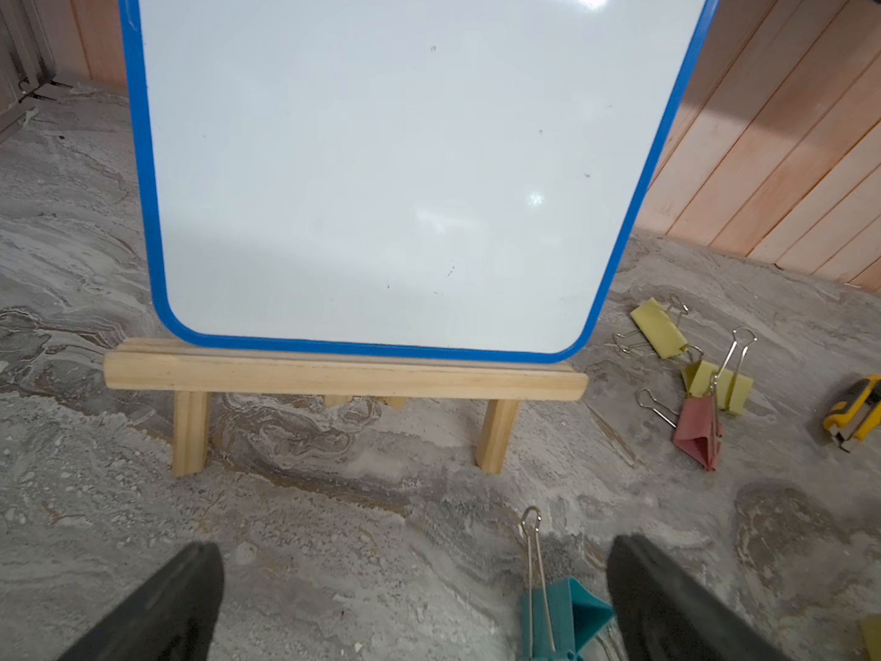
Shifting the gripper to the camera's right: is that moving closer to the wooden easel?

No

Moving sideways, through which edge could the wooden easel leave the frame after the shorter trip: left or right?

Left

